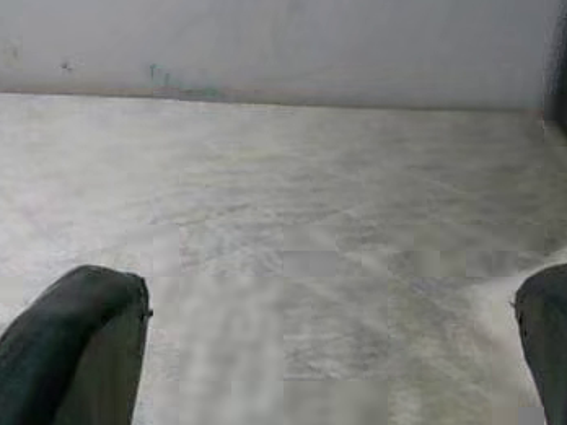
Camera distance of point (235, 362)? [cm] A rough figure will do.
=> That's 70 cm.
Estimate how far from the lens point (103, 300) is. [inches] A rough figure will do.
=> Depth: 3 in.
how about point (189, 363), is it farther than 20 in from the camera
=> Yes.
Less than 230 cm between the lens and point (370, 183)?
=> Yes.
